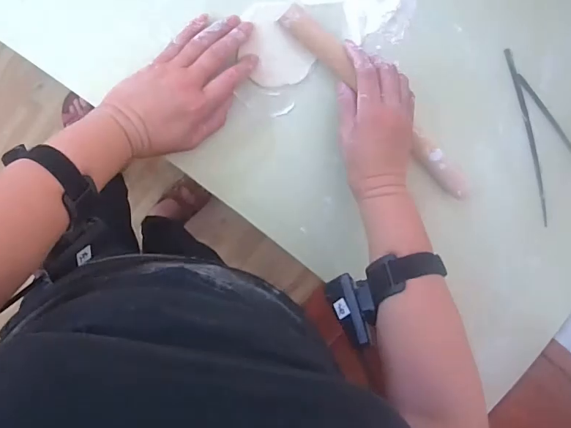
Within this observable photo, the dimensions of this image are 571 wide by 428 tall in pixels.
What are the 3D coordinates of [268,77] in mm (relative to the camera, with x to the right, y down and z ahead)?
(-12, -130, 421)

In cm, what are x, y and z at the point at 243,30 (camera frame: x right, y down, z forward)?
(-3.1, -16.8, 39.1)

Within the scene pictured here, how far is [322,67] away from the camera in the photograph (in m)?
0.434

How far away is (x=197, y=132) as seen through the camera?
38.8cm

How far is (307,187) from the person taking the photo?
1.516 feet

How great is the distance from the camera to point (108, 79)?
37.7 centimetres

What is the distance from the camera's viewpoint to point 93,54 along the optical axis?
36.9cm

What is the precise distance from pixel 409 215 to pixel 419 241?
0.025 m

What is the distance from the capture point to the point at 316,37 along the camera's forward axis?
402mm

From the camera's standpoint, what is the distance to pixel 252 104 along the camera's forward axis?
16.76 inches

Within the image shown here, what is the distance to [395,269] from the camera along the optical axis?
1.240 feet

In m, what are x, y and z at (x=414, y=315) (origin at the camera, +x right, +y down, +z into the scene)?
(0.107, 0.079, 0.350)

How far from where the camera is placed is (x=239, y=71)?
1.269ft
